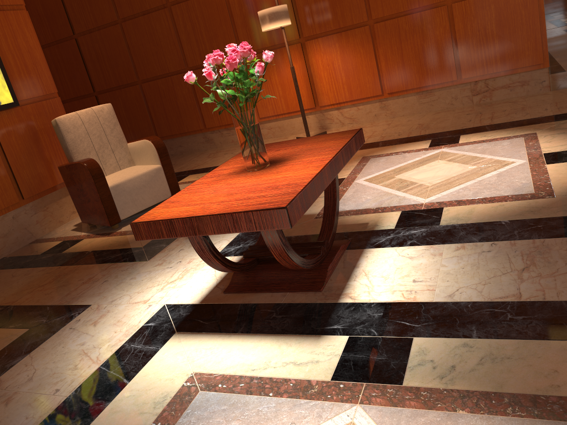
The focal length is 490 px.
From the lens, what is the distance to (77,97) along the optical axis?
712 centimetres

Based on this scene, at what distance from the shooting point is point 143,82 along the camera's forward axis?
6600mm

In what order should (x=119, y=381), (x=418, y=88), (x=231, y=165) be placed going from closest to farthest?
1. (x=119, y=381)
2. (x=231, y=165)
3. (x=418, y=88)

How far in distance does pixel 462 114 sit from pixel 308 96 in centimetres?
178

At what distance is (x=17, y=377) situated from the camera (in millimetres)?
2135

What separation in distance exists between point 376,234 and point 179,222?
45.4 inches

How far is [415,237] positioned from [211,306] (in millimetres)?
1067

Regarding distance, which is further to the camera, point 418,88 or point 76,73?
point 76,73

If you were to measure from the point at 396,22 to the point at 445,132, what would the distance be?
1.50 metres

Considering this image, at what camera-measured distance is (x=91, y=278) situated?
3.07 meters

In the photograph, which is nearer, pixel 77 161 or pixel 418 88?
pixel 77 161

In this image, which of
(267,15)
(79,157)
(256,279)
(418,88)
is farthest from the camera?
(418,88)

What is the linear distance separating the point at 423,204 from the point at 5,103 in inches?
136

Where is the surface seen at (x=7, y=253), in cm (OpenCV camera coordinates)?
(-229, 50, 407)

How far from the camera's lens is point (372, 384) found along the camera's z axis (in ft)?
5.09

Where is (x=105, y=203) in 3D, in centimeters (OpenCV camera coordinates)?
(-142, 8, 390)

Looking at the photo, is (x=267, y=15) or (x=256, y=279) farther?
(x=267, y=15)

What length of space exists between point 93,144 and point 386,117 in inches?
124

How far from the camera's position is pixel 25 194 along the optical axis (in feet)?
13.9

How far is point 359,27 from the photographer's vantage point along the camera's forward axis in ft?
17.4

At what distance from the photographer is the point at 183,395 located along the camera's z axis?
1.73 metres

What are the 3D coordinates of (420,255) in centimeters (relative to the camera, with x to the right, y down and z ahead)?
(64, 29, 229)

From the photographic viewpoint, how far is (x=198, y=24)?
19.6 ft
